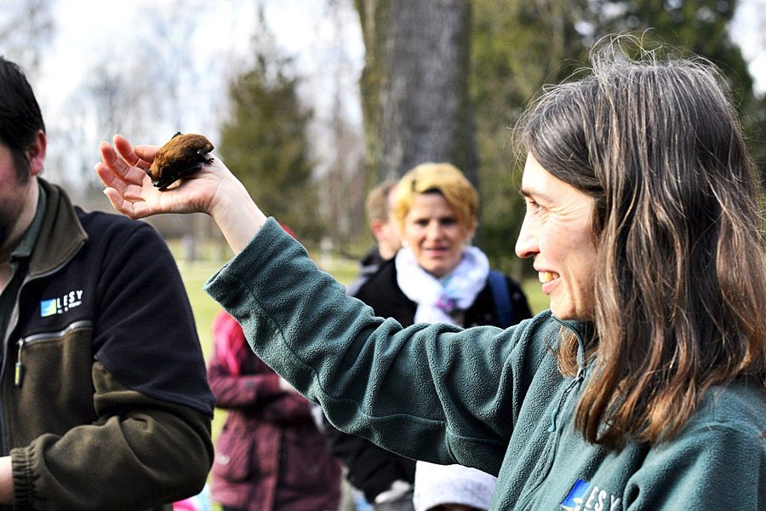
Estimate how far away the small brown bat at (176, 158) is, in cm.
199.6
